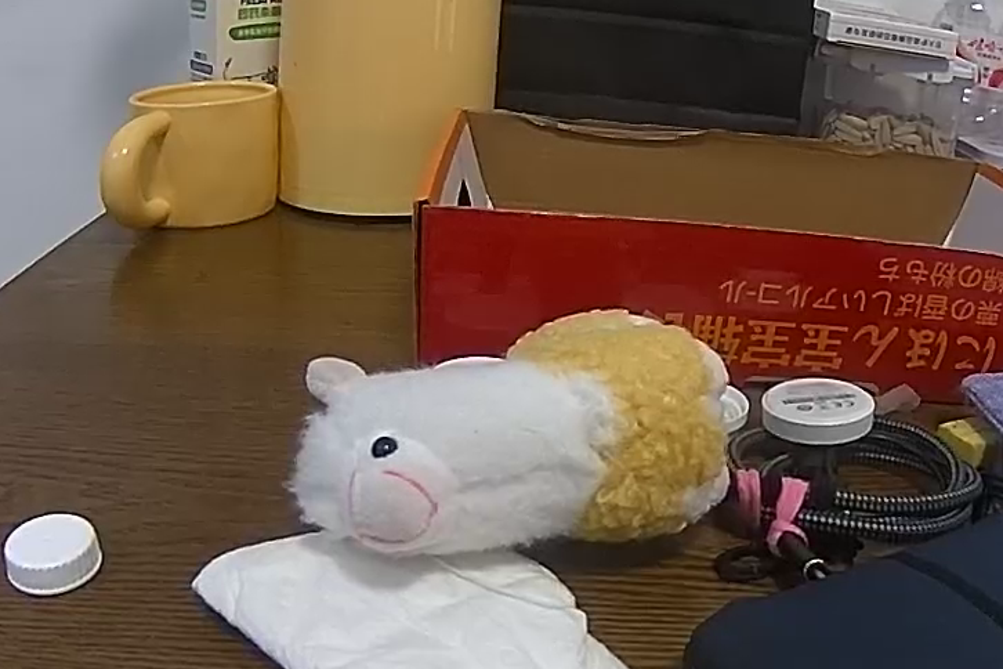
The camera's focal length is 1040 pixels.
Would it be a mistake to describe the white cap at pixel (53, 553) as being to the right of the plush hamster in this photo? Format: JSON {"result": "yes"}
If the camera had to face the yellow mug squarely, which way would it rotate, left or right? Format: JSON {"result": "left"}
Which direction word would mislead someone about where the plush hamster is relative to the yellow mug, right or left? Format: JSON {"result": "left"}
If an editor dragged the two together until they overlapped, respecting occlusion by depth, which of the yellow mug or the white cap at pixel (53, 553) would get covered? Format: JSON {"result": "the yellow mug"}
Suppose a robot must pull the white cap at pixel (53, 553), not push it, so it ends up further off-centre in the image. Which side of the white cap at pixel (53, 553) should the gripper hold, right or left? Format: JSON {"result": "left"}
Is the navy zip case at pixel (920, 662) closer to the image's right edge than to its left edge? Format: JSON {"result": "yes"}
